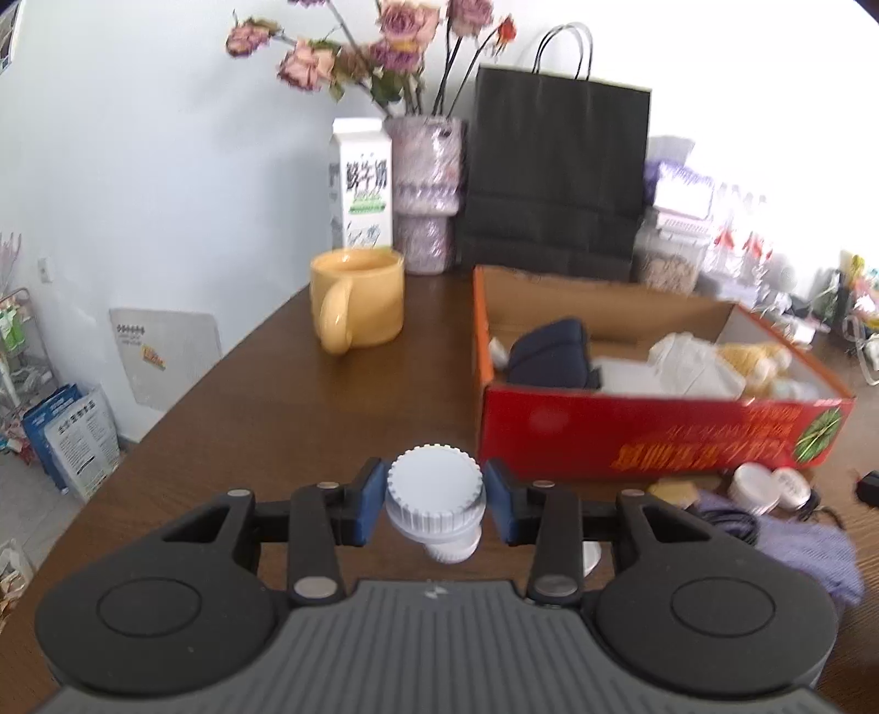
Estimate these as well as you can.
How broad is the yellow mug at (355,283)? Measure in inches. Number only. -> 3.6
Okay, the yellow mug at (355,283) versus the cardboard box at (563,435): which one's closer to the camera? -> cardboard box
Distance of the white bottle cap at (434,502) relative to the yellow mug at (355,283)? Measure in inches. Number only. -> 11.0
